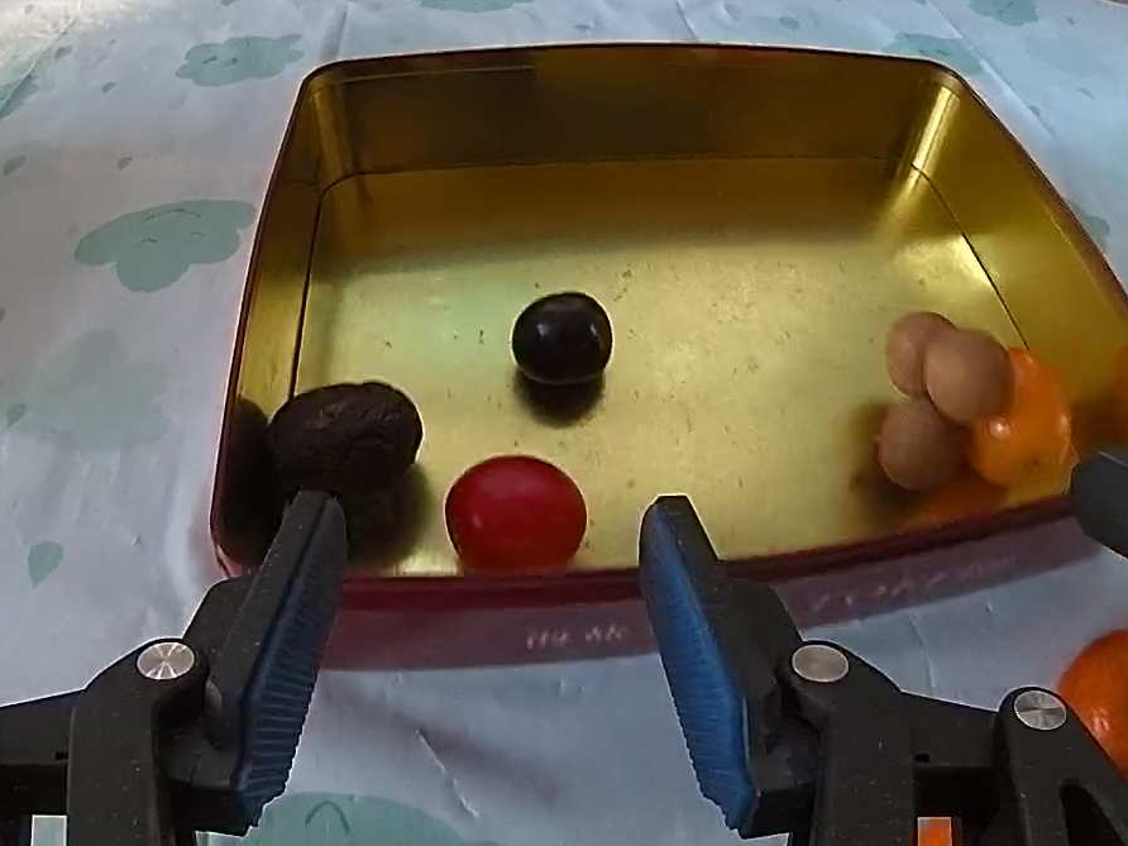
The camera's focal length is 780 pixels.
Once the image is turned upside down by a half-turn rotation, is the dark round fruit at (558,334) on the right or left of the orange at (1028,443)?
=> right
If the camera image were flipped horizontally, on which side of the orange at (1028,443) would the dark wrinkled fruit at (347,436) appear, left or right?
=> right
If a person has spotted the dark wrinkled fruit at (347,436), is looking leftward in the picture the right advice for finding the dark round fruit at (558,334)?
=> no
